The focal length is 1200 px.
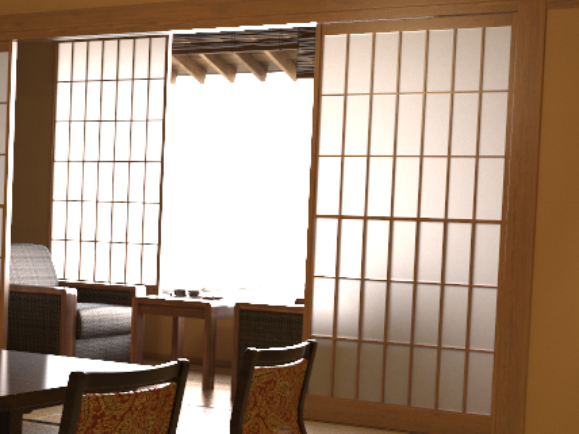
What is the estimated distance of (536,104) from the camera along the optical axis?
543 centimetres

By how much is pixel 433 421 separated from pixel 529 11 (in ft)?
6.24

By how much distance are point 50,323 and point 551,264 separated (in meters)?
3.07

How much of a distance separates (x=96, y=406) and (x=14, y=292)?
4278 millimetres

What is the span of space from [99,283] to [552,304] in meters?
3.44

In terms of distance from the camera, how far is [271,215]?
48.3 feet

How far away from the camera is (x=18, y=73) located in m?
8.86

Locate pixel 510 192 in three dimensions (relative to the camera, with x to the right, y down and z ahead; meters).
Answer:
(0.98, -0.10, 5.46)

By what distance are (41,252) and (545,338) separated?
12.2 feet

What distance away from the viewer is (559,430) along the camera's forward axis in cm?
534

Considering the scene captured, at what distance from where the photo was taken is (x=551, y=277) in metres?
5.38

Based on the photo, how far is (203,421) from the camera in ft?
18.5

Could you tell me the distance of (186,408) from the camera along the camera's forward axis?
236 inches

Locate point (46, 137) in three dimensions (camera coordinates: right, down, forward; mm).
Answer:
(-1779, -585, 8723)

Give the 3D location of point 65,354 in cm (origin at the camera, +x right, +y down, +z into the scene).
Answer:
(-132, 82, 699)

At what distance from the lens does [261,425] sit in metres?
3.88

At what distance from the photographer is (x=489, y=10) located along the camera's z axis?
5.54 meters
